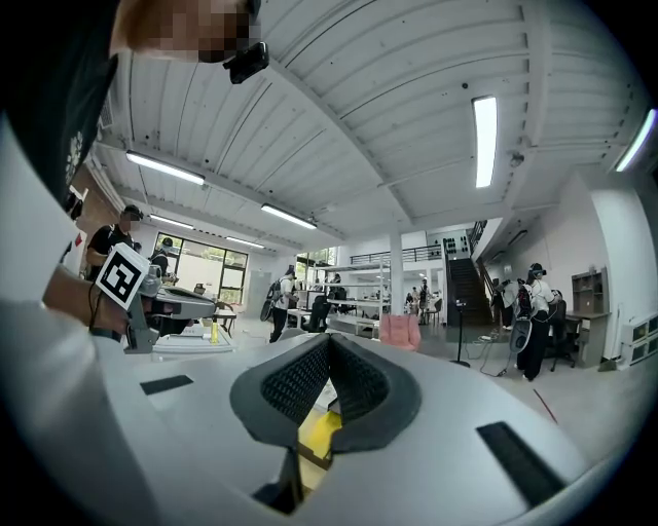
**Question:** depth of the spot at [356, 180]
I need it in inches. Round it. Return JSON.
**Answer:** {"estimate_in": 89}

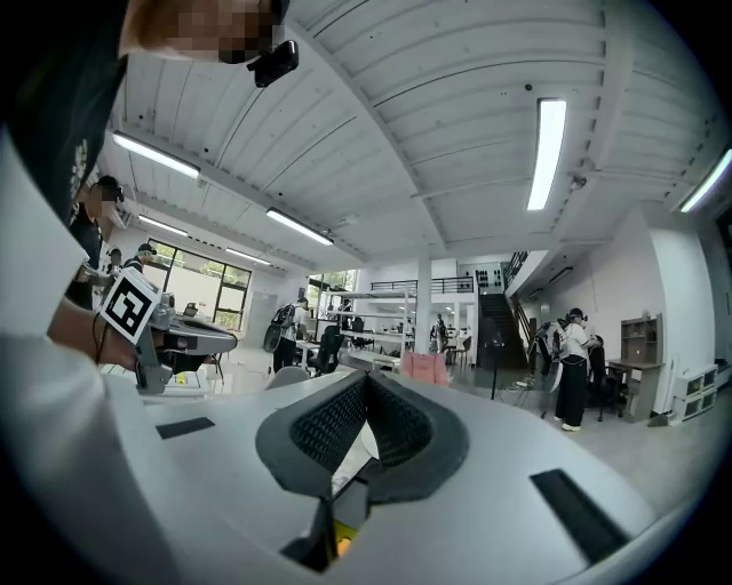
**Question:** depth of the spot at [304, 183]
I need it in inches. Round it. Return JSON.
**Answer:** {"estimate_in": 80}

